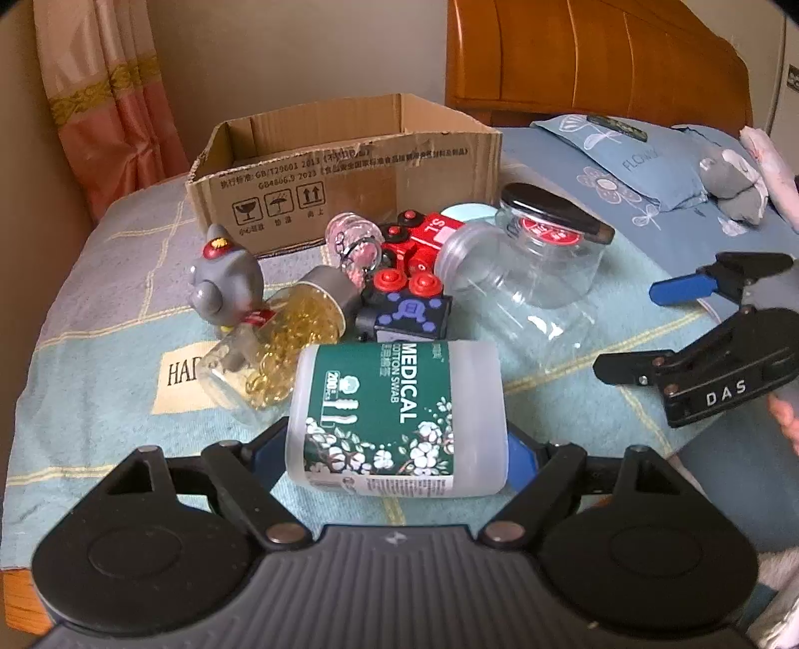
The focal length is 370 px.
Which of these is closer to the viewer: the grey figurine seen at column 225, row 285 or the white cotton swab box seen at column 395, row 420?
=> the white cotton swab box
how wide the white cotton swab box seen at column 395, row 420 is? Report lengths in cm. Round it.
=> 8 cm
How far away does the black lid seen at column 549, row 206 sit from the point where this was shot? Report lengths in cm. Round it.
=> 23 cm
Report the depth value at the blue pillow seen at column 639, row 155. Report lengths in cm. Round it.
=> 62 cm
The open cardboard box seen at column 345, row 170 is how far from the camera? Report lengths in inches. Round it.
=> 10 in
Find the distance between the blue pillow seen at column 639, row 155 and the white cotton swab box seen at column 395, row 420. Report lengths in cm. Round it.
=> 84 cm
